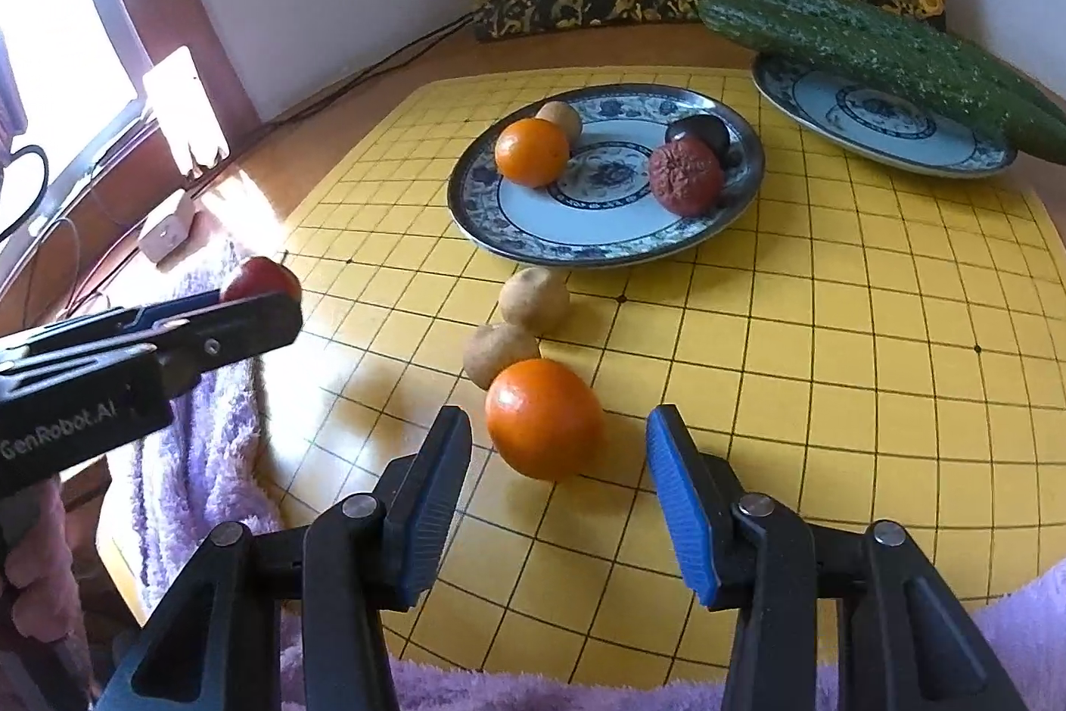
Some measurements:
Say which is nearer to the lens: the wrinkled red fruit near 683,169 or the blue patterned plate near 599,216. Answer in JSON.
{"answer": "wrinkled red fruit"}
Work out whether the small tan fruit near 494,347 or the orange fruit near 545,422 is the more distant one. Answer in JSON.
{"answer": "small tan fruit"}
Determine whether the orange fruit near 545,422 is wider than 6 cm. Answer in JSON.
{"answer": false}
